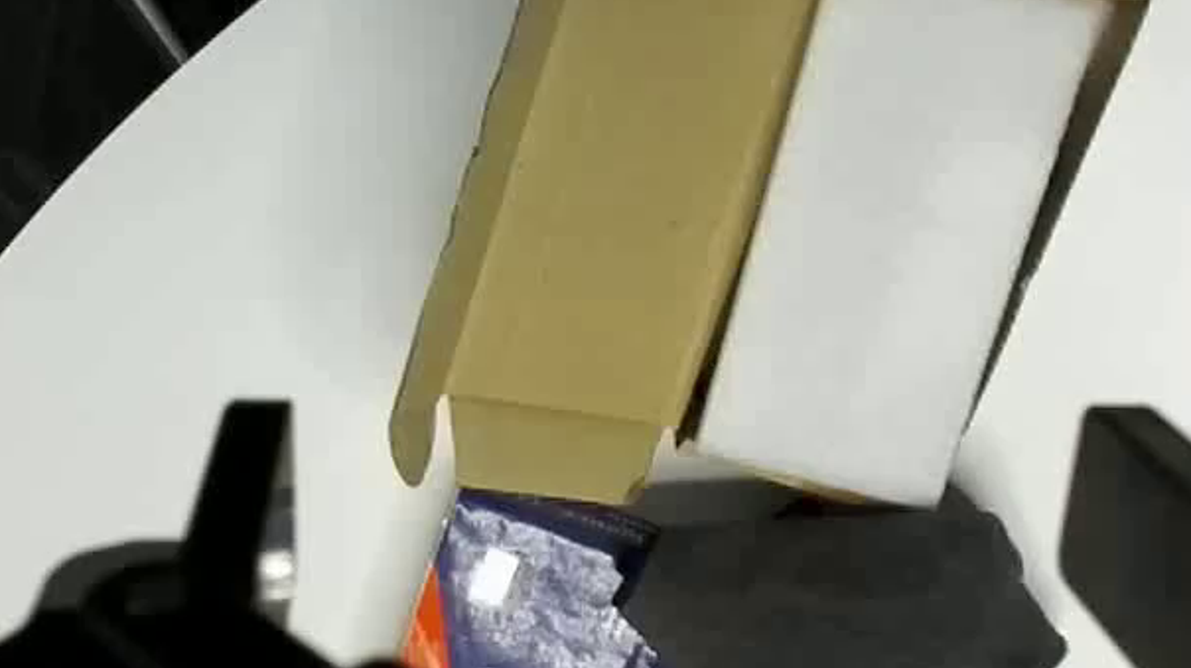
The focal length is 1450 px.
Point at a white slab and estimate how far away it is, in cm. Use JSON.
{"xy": [913, 215], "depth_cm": 62.2}
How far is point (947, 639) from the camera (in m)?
0.640
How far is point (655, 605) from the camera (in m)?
0.662
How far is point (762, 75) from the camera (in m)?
0.619
